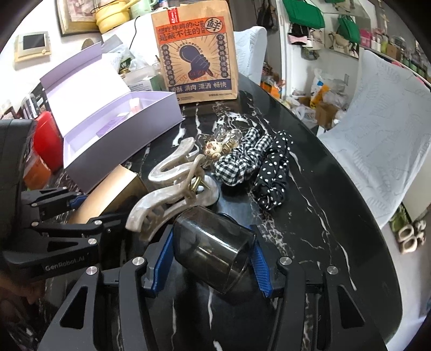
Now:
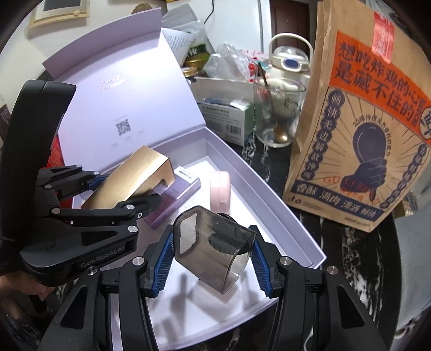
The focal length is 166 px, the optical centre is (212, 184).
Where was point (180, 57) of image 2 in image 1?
[116, 68]
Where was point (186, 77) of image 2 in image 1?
[121, 79]
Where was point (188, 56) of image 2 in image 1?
[121, 68]
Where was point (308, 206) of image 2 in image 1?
[184, 99]
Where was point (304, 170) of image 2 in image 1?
[169, 81]
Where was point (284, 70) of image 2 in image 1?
hidden
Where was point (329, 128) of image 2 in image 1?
[168, 58]
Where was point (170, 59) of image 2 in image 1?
[109, 67]
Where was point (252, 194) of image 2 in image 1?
[152, 103]
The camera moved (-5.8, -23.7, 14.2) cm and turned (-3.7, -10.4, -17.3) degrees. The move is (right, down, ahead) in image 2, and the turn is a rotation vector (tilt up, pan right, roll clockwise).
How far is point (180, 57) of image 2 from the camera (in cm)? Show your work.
In image 1: (116, 68)
Lens distortion: too large to triangulate
Depth by eye: about 31.0 cm
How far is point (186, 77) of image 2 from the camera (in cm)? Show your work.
In image 1: (121, 79)
Lens distortion: too large to triangulate
Depth by eye: about 31.1 cm
